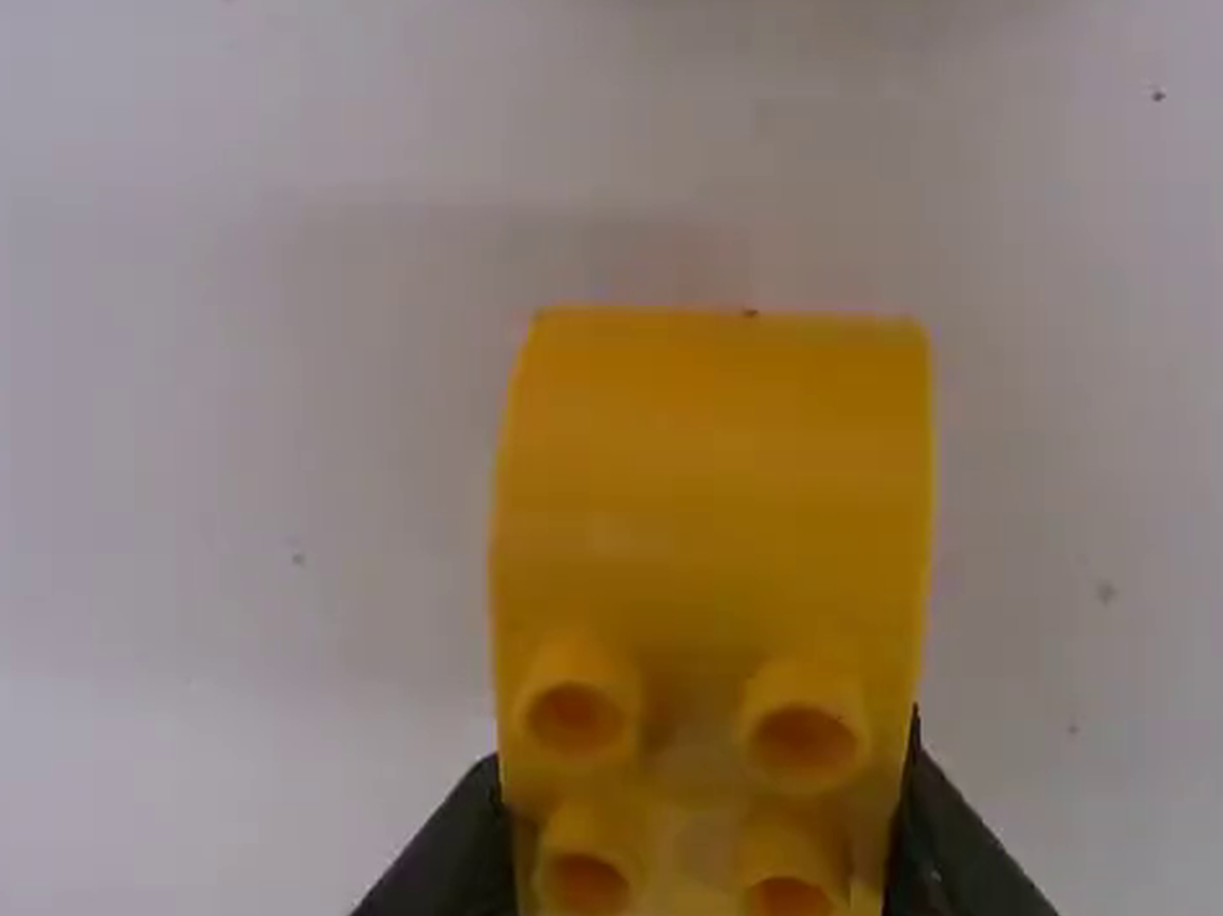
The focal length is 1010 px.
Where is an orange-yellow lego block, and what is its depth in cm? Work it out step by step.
Pixel: (709, 570)
Edge pixels: (494, 611), (920, 643)
Span in pixels = sqrt((920 - 494)^2 + (643 - 611)^2) = 427 px
True span: about 3.2 cm
Depth = focal length * true span / span in pixels = 1010 * 3.2 / 427 = 7.6 cm
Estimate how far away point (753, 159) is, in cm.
9.7
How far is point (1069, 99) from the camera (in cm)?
9.0
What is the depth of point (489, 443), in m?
0.12
